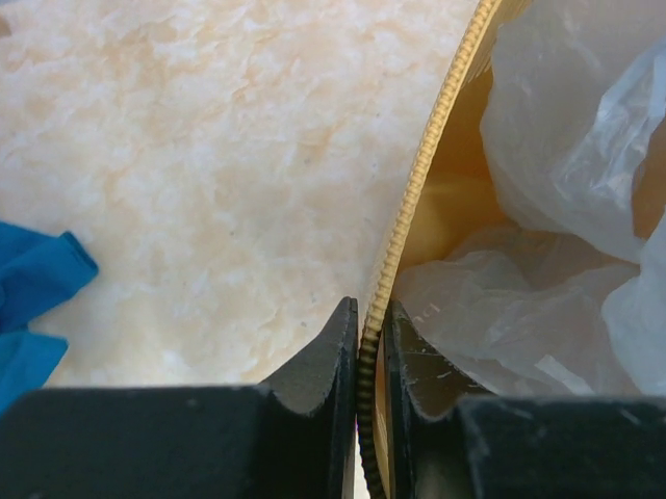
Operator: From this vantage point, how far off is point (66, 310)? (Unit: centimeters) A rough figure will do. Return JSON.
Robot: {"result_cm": 42}
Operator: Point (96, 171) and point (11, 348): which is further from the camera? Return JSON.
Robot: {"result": "point (96, 171)"}
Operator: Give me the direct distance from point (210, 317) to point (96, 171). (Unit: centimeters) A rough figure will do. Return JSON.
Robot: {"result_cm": 18}
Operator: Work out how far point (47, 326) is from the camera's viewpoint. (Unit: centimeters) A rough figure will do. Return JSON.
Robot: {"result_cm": 42}
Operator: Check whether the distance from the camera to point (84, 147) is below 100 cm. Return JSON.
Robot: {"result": true}
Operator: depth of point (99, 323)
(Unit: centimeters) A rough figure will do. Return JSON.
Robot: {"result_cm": 42}
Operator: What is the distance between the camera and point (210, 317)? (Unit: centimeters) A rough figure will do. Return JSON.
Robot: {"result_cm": 42}
